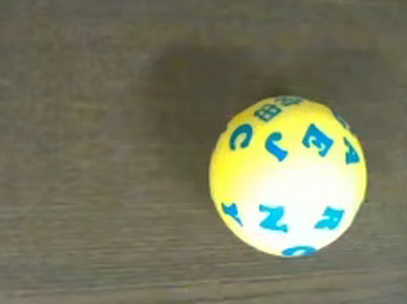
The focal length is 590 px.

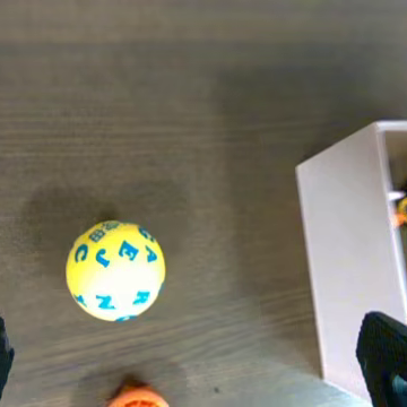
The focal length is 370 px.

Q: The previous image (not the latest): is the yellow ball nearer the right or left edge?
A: Right.
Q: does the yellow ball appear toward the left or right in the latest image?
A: Left.
